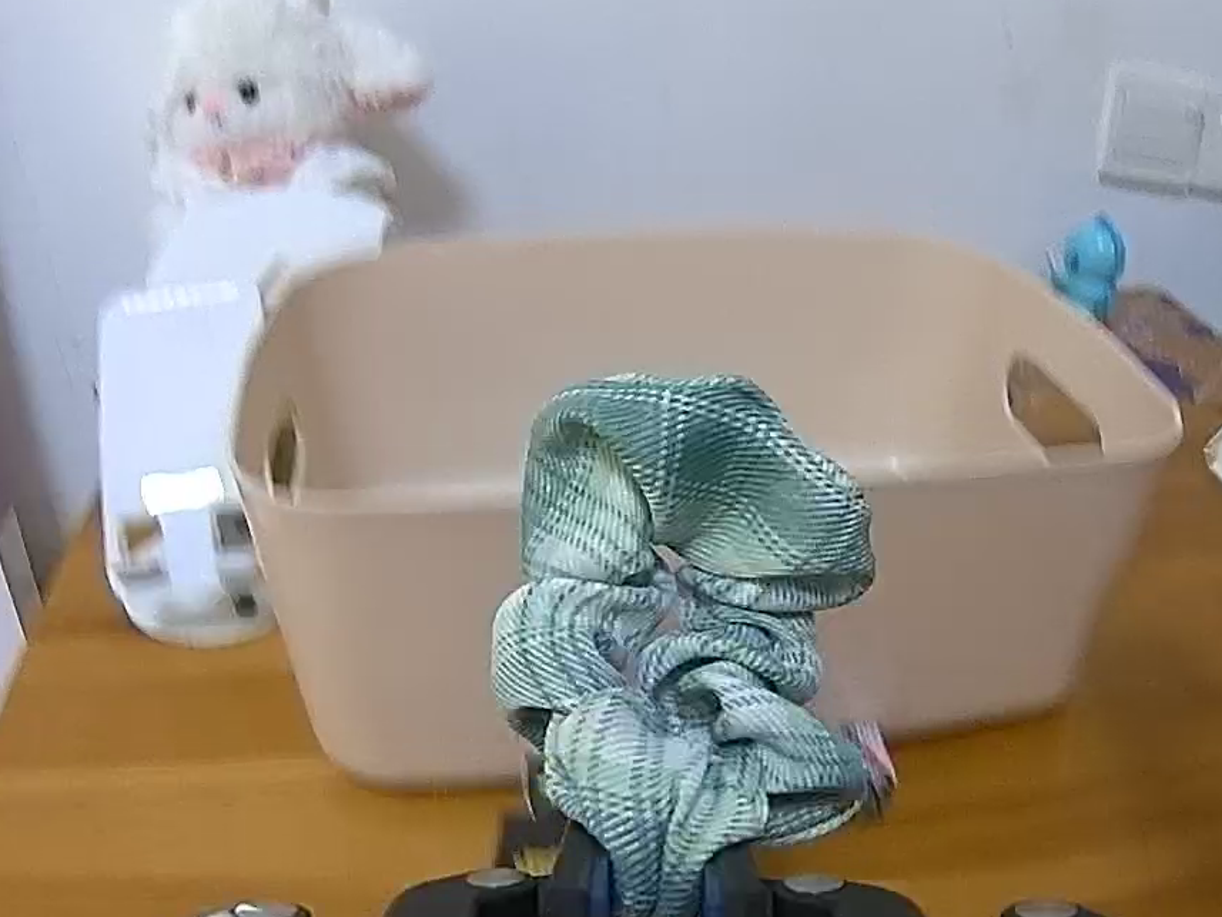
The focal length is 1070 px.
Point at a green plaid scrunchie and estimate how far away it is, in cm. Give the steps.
Pixel: (679, 619)
Edges: (489, 671), (815, 642)
Apparent size = sqrt((815 - 489)**2 + (671 - 642)**2) = 327 px
Physical size ~ 4.9 cm
Depth = focal length * physical size / apparent size = 1070 * 4.9 / 327 = 16.0 cm
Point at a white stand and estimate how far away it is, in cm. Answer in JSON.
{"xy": [180, 477], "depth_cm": 36.7}
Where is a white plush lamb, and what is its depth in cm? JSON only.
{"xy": [280, 120], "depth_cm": 50.3}
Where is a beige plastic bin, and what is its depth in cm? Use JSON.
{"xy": [943, 562], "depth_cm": 29.8}
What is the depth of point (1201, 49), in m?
0.665
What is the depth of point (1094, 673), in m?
0.397
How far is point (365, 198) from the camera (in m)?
0.478
